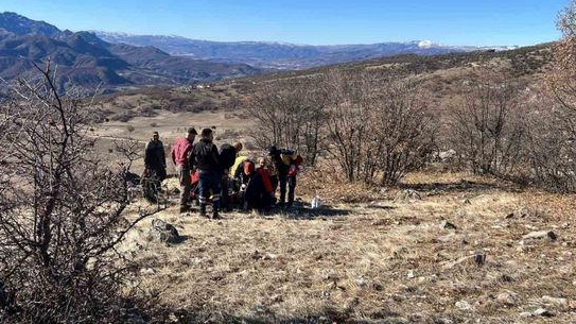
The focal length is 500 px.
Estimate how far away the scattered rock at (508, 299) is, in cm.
555.9
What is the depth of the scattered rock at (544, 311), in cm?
517.6
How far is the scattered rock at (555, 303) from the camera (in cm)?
544.7
